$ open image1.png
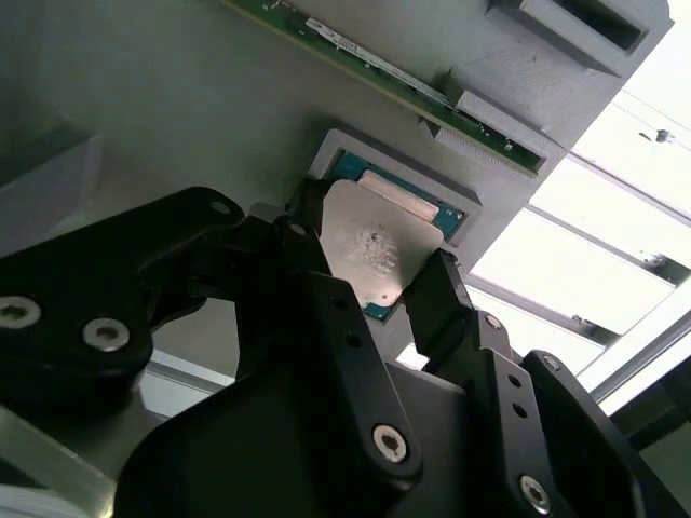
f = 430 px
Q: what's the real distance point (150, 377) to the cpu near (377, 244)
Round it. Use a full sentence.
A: The distance from point (150, 377) to the cpu near (377, 244) is 0.15 m.
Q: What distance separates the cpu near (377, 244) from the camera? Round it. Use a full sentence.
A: From the viewpoint of this photo, the cpu near (377, 244) is 0.14 m away.
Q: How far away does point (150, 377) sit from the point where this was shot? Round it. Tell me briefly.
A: The range from the camera to point (150, 377) is 0.22 m.
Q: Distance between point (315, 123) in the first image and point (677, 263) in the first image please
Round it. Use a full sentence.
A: In the real scene, point (315, 123) in the first image and point (677, 263) in the first image are separated by 0.16 m, point to point.
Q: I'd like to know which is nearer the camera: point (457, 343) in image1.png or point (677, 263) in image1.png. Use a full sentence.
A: Of point (457, 343) in image1.png and point (677, 263) in image1.png, the one in front from the camera's view is point (457, 343) in image1.png.
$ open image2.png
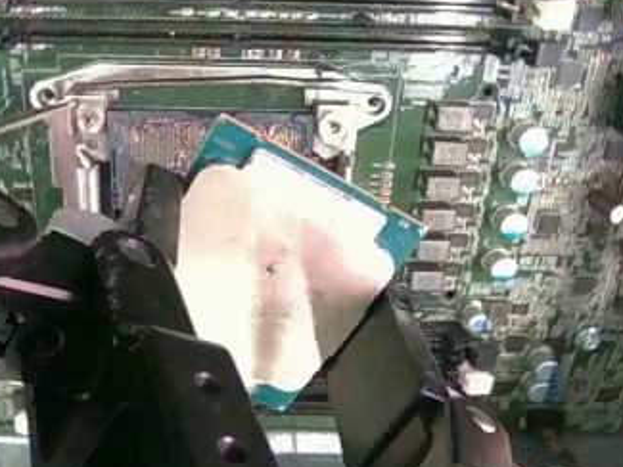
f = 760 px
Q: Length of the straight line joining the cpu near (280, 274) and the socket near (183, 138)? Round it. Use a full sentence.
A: Measured in 3D, the distance from the cpu near (280, 274) to the socket near (183, 138) is 0.09 m.
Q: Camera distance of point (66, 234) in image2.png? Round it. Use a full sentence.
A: The photo places point (66, 234) in image2.png at a depth of 0.12 m.
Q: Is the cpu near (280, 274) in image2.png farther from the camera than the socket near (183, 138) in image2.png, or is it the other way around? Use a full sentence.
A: Of the cpu near (280, 274) in image2.png and the socket near (183, 138) in image2.png, the one with the larger depth is the socket.
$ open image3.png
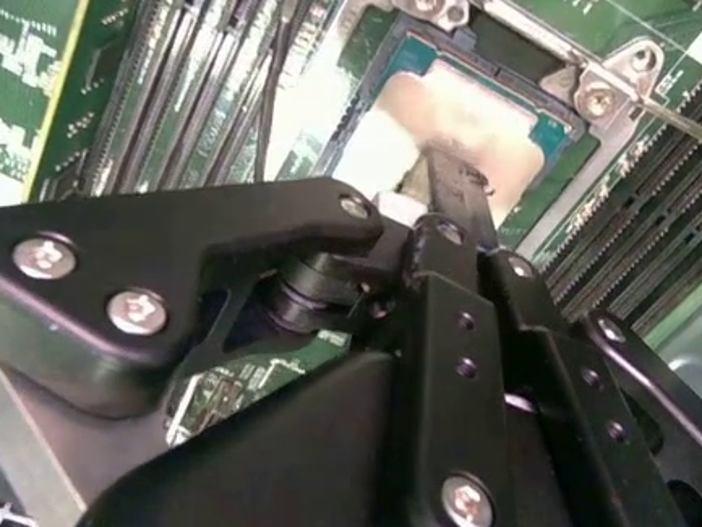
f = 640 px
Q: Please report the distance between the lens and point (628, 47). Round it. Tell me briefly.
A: The z-distance from the camera to point (628, 47) is 0.14 m.
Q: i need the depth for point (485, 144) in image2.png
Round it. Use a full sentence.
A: From where the picture was taken, point (485, 144) in image2.png is about 0.23 m away.
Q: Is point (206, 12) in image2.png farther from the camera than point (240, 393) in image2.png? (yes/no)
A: yes
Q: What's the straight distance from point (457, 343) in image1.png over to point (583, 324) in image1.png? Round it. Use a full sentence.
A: The distance of point (457, 343) in image1.png from point (583, 324) in image1.png is about 0.11 m.
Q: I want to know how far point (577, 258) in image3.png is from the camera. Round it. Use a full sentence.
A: The photo places point (577, 258) in image3.png at a depth of 0.17 m.
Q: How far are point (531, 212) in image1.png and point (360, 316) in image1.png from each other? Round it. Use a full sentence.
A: The distance separating point (531, 212) in image1.png and point (360, 316) in image1.png is roughly 0.11 m.
